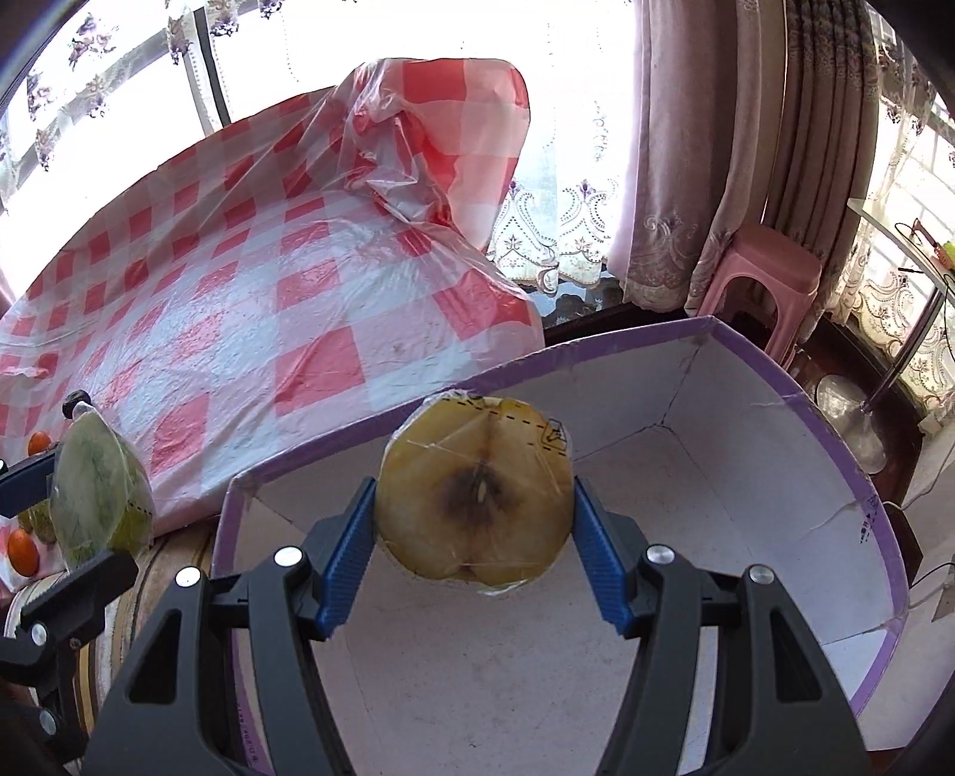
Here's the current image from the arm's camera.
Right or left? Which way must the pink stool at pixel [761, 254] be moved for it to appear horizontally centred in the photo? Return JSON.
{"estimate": "left"}

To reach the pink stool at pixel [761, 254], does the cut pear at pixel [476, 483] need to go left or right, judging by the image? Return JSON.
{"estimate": "right"}

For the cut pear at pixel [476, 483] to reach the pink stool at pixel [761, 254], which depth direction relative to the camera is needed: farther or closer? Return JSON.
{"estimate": "farther"}

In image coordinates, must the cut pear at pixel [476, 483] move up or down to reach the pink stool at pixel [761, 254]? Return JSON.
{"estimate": "up"}

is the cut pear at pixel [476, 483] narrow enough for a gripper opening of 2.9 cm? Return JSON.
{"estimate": false}

